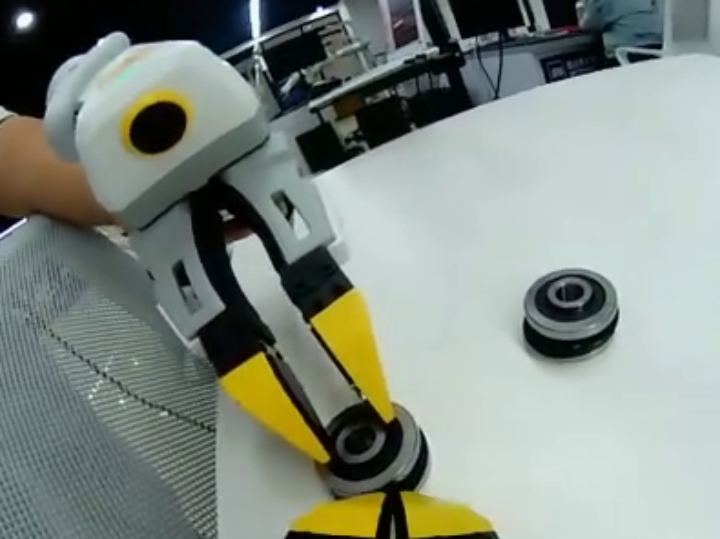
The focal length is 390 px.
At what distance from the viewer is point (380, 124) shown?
3.28 meters

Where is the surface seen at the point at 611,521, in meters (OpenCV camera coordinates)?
(0.077, 0.075, 0.080)

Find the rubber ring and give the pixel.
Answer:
(414, 461)

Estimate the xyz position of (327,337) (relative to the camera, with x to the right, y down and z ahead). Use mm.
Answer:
(-11, 24, 132)

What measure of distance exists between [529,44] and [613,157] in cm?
176.7

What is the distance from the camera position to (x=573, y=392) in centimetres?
12.7

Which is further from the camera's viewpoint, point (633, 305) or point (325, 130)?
point (325, 130)

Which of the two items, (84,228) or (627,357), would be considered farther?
(84,228)

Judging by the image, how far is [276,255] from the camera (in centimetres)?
15.0

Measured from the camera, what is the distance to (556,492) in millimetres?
98

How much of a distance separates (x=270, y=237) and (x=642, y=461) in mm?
160

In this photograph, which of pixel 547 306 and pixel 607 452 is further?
pixel 547 306

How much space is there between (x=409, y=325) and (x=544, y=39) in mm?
2001

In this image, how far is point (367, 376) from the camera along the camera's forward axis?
0.424ft

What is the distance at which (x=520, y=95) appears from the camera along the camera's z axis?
57.3cm

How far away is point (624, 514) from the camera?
80 millimetres

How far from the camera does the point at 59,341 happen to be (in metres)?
0.18

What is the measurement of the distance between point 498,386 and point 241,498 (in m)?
0.12
